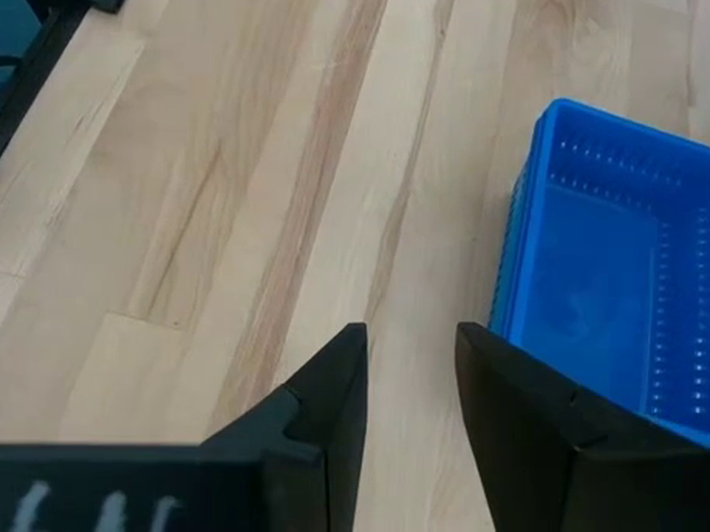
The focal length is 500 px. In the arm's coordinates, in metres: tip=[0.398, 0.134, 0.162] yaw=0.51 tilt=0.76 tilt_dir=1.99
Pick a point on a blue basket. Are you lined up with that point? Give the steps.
Blue basket: at (624, 305)
Where the gripper would land, going straight down: (356, 412)
Offset right in the picture ~ 0.160 m
Offset up in the picture ~ 0.062 m
Picture right, in the arm's axes = (cos(yaw), sin(yaw)) = (cos(0.51), sin(0.51)) = (0.873, 0.488)
Picture up, in the arm's axes = (-sin(yaw), cos(yaw)) = (-0.488, 0.873)
Move = offset right * picture right + offset up * picture up = 0.160 * (0.873, 0.488) + 0.062 * (-0.488, 0.873) = (0.109, 0.132) m
New position = tip + move = (0.398, 0.134) + (0.109, 0.132) = (0.507, 0.266) m
Distance to move = sqrt(0.109**2 + 0.132**2) = 0.171 m
Lined up (within 0.02 m)? 0.171 >= 0.02, so no
